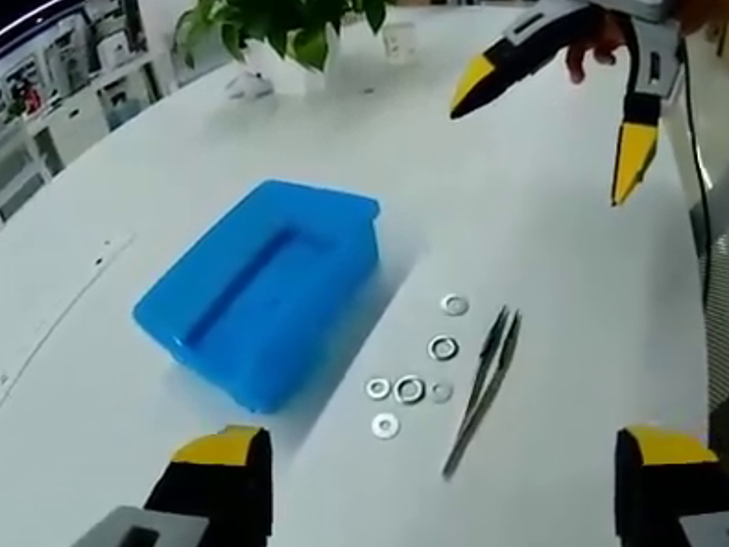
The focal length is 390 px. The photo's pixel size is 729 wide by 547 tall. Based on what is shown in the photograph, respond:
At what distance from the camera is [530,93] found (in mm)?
524

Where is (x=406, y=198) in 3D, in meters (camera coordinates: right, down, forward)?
(0.039, -0.071, 0.365)

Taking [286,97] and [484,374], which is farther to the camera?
[286,97]

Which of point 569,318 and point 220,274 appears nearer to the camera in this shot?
point 569,318

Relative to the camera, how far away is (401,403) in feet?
0.728

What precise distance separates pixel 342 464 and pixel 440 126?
41.1 cm

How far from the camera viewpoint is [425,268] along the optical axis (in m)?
0.295

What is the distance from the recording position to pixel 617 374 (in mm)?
199

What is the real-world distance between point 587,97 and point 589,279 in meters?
0.419

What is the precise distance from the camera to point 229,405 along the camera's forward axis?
0.240 metres

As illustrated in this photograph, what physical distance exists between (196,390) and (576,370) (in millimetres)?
255

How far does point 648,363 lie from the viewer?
197 mm

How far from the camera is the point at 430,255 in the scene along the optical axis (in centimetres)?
30.4

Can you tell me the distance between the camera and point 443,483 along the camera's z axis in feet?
0.599

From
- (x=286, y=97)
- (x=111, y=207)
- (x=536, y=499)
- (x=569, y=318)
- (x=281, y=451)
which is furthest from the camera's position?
(x=286, y=97)

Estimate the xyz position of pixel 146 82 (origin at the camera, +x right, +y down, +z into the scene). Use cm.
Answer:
(-196.2, -156.7, 269.0)

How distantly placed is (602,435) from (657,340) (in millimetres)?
84

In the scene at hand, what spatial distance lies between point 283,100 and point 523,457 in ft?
2.169

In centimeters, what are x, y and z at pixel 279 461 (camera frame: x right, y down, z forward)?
(-5.4, 10.9, 20.8)

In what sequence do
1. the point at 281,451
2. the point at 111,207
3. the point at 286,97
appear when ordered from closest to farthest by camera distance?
1. the point at 281,451
2. the point at 111,207
3. the point at 286,97

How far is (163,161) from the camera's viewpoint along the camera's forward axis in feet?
1.846

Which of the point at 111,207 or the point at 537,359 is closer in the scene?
the point at 537,359

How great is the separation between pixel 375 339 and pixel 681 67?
0.933 feet
